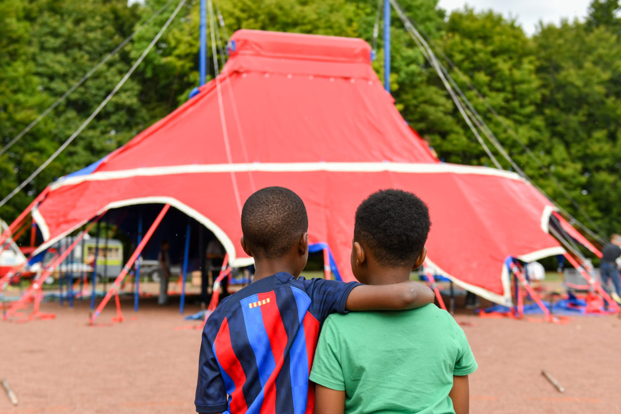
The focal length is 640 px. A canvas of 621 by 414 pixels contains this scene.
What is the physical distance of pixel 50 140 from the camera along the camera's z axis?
23.5m

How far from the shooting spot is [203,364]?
5.53 feet

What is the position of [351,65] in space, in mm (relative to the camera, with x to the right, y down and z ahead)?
(814, -2799, 12637)

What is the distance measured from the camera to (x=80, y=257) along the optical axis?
20.6m

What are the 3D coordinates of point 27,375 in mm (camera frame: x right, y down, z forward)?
(-2584, 1538, 5803)

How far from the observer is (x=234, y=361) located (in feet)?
5.47

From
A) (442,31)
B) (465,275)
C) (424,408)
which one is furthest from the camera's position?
(442,31)

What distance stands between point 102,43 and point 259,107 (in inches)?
644

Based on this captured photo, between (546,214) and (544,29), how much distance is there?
21.2 m

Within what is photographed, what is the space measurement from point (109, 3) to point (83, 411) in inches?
1012

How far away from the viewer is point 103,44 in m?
25.4

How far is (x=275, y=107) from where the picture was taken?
11.6 meters

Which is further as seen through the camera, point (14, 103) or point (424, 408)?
point (14, 103)

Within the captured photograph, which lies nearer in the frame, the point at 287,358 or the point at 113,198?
the point at 287,358

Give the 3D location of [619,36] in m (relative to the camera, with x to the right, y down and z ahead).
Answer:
(14.58, -8.07, 30.37)

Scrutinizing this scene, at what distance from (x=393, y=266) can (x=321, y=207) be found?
8.05 m

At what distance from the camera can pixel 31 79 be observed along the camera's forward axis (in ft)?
77.4

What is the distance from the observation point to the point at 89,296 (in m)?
15.1

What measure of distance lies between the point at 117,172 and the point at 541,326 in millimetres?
7098

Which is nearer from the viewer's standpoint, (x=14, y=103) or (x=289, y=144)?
(x=289, y=144)

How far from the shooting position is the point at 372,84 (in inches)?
499

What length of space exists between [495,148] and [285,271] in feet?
87.2

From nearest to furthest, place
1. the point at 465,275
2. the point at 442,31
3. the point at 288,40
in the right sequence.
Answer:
the point at 465,275
the point at 288,40
the point at 442,31
